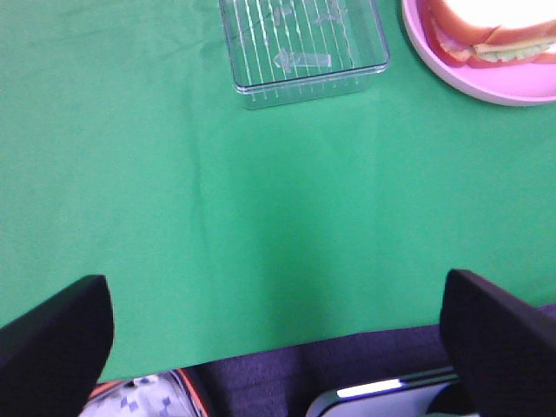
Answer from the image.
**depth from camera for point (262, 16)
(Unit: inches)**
16.7 inches from the camera.

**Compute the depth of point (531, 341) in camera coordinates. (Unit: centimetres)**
8.4 centimetres, roughly.

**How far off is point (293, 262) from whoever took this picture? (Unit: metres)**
I'd estimate 0.363 metres.

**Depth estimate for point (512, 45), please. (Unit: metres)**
I'd estimate 0.379 metres.

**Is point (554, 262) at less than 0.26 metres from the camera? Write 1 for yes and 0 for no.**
0

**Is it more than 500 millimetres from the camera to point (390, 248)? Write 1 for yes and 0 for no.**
0

